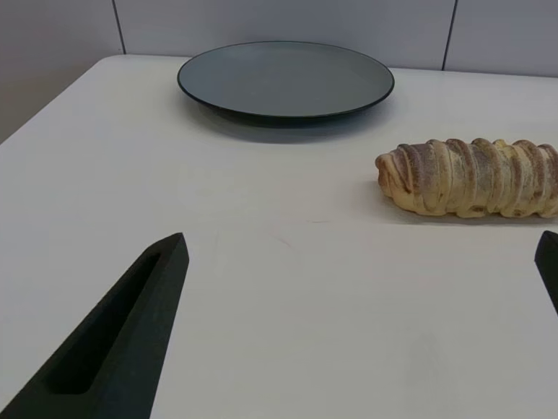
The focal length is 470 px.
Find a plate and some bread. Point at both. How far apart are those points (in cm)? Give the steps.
Plate: pixel (273, 80), depth: about 51.3 cm
Bread: pixel (481, 178), depth: about 32.3 cm
Difference in the image plane: about 22.2 cm
Depth difference = 51.3 - 32.3 = 19.0 cm
Total distance = sqrt(difference in the image plane^2 + depth difference^2) = sqrt(22.2^2 + 19.0^2) = 29.2 cm
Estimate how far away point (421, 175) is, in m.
0.322
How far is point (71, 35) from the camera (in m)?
0.565
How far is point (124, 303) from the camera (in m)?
0.094
